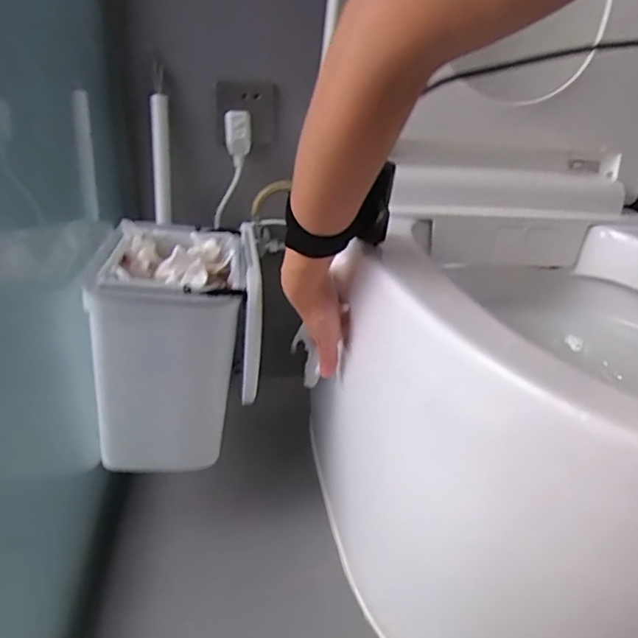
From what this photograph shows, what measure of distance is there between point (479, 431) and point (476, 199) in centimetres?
25.6

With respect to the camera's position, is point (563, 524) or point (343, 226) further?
point (563, 524)

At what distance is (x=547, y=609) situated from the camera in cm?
48.7

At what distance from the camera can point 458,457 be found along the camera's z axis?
55.0cm

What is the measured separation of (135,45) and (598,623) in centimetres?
80.4

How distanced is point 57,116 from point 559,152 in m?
0.678

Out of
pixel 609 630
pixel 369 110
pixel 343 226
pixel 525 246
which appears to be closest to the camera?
pixel 369 110

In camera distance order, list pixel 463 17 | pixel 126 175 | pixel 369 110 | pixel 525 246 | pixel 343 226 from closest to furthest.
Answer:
pixel 463 17 → pixel 369 110 → pixel 343 226 → pixel 525 246 → pixel 126 175

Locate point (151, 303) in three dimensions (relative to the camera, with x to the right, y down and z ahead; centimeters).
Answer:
(-15.8, -1.4, 48.8)

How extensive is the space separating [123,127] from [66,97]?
152mm

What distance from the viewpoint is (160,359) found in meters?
0.526

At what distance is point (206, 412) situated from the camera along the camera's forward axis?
58.5 centimetres

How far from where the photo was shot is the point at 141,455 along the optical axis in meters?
0.571

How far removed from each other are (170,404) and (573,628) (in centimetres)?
44.5

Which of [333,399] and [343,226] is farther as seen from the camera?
[333,399]

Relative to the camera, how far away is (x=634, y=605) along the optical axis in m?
0.462

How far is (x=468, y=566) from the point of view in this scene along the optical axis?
1.719 ft

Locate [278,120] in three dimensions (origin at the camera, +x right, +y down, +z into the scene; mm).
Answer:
(-61, -299, 780)

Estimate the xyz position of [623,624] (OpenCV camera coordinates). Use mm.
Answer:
(269, 270, 458)

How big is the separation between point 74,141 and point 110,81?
0.448ft

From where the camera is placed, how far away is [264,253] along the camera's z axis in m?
0.802

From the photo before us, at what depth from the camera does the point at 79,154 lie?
32.62 inches
